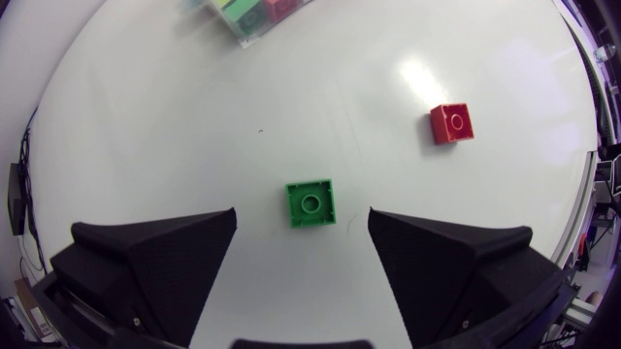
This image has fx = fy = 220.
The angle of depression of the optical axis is 90 deg.
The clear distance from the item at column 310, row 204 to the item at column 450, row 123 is 100mm.
